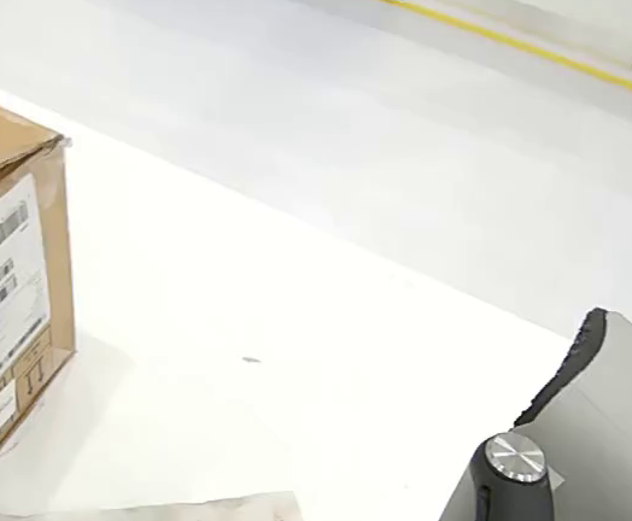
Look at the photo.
Who's farther from the camera here, point (304, 164) or point (286, 48)?
=> Point (286, 48)
Checking: how far is point (419, 194) from my camera right now, in m?
=> 1.75m
Depth estimate for point (164, 214), please. Give it in m.
=> 0.44m
Tell me if point (257, 282) is beyond 0.3m from the camera. Reply YES or NO.
=> YES
How far off is point (466, 116) from whoever took this picture, in m?
=> 2.14m
Work out how far point (508, 303) is from the camera's viewpoint. Give it in m.
=> 1.53m
